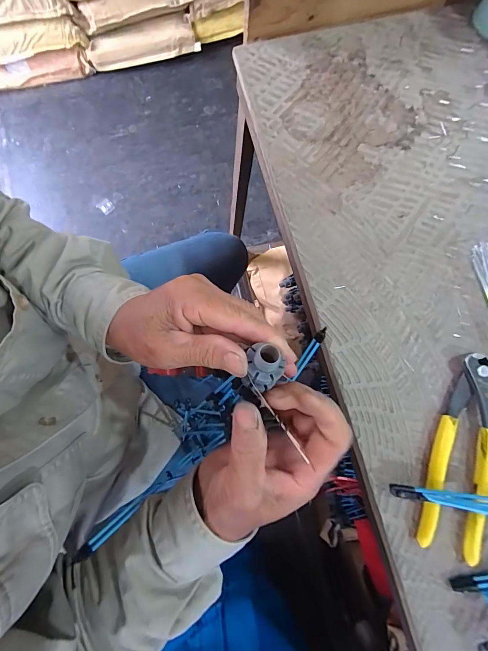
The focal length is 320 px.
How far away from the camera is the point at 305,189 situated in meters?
0.34

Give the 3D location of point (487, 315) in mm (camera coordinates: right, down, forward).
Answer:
(231, -13, 343)

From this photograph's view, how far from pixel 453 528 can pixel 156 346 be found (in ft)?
0.98

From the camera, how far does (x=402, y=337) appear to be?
13.03 inches

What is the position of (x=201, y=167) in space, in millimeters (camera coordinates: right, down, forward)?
(-163, -579, 1124)

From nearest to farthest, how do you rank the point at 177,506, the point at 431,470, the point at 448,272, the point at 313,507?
1. the point at 177,506
2. the point at 431,470
3. the point at 448,272
4. the point at 313,507

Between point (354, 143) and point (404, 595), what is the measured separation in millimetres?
422

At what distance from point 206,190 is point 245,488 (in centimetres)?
109.3

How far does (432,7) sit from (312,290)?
392mm

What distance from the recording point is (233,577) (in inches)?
31.51

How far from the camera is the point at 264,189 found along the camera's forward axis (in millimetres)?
1145

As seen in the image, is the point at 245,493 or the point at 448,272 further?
the point at 448,272

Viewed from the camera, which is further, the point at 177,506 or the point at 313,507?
the point at 313,507

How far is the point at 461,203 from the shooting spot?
35.7cm

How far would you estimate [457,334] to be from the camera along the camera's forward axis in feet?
1.10

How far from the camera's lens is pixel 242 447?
201 mm

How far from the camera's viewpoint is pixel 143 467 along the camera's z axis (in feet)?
1.44

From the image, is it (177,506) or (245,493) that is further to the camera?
(177,506)

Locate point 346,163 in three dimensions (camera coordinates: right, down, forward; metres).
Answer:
(0.107, -0.177, 0.351)

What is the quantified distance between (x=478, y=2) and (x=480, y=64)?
83 mm

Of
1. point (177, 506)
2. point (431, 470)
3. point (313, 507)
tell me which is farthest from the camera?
point (313, 507)

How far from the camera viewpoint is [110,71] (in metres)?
1.12

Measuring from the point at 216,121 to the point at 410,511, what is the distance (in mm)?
1311
